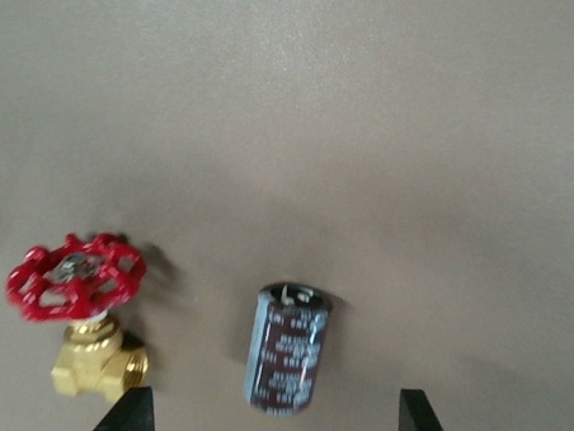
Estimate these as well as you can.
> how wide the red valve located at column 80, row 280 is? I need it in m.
0.051 meters
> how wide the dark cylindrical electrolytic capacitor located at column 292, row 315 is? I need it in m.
0.027 meters
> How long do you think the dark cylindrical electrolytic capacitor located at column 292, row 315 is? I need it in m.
0.053 meters
